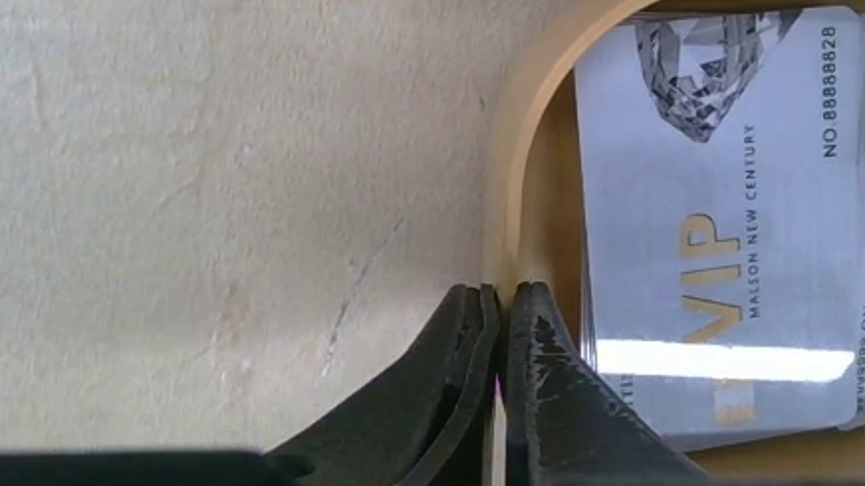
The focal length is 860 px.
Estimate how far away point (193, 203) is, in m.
0.16
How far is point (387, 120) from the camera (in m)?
0.17
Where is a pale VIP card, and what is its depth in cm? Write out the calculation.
Pixel: (721, 96)
Endpoints: (718, 17), (738, 439)
Size in pixels = √((738 - 718)² + (439 - 17)²) = 422 px
Physical size ≈ 8.4 cm
Distance = focal length × physical size / size in pixels = 860 × 8.4 / 422 = 17.1 cm
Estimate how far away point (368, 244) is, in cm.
17.1
